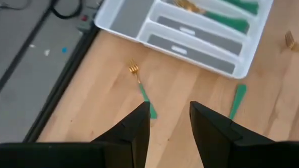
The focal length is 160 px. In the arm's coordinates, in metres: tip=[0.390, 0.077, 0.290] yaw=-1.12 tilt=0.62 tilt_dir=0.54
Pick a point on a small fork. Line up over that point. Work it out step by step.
Small fork: at (141, 86)
Going straight down, the gripper lands at: (167, 122)
Error right in the image: about -0.064 m
Error up in the image: about 0.090 m
Image right, in the arm's axes = (cos(yaw), sin(yaw)) = (cos(-1.12), sin(-1.12)) = (0.436, -0.900)
Image up, in the arm's axes = (-sin(yaw), cos(yaw)) = (0.900, 0.436)
Move = error right * image right + error up * image up = -0.064 * (0.436, -0.900) + 0.090 * (0.900, 0.436) = (0.053, 0.097) m
Goal = tip + move = (0.390, 0.077) + (0.053, 0.097) = (0.443, 0.174) m
Distance to move = sqrt(0.053^2 + 0.097^2) = 0.111 m
Already lined up (within 0.02 m)? 0.111 >= 0.02, so no
